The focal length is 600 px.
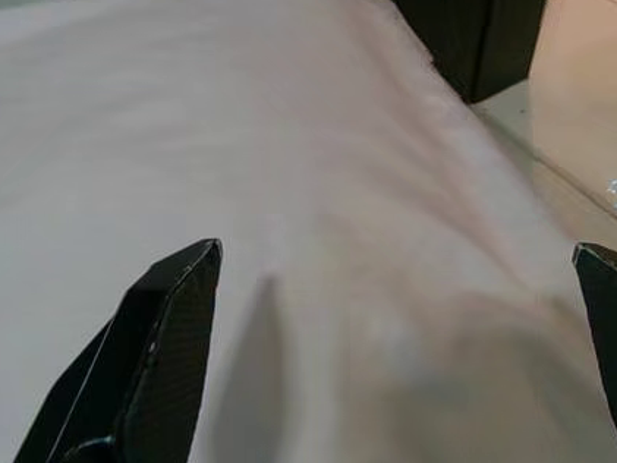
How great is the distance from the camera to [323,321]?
15.1cm

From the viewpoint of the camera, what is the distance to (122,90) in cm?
21.5

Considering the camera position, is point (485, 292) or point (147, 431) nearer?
point (147, 431)

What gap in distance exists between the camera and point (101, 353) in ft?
0.258

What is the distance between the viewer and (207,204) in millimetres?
176

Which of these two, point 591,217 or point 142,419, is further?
point 591,217

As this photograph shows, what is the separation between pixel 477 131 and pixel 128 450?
183mm

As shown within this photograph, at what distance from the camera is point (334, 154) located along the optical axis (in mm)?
196

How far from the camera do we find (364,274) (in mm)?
159

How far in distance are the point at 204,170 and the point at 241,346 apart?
2.54 inches

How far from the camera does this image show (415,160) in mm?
202

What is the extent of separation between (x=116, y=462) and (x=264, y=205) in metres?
0.111

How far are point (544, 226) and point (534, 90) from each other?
2.802ft

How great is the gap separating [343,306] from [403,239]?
2.8 centimetres

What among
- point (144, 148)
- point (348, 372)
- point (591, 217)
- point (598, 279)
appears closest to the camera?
point (598, 279)

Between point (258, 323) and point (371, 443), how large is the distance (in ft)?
0.126

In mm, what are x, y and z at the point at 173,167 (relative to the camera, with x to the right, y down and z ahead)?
(-42, -20, 187)

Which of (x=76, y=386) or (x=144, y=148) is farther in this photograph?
(x=144, y=148)

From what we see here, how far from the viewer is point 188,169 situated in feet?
0.613

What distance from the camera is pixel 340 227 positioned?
171mm

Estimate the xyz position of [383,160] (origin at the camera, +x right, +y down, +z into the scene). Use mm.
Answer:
(25, -24, 199)

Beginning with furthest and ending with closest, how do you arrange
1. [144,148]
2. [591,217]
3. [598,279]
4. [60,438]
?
[591,217], [144,148], [598,279], [60,438]

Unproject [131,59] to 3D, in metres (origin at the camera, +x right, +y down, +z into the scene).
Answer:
(-0.068, -0.066, 0.229)
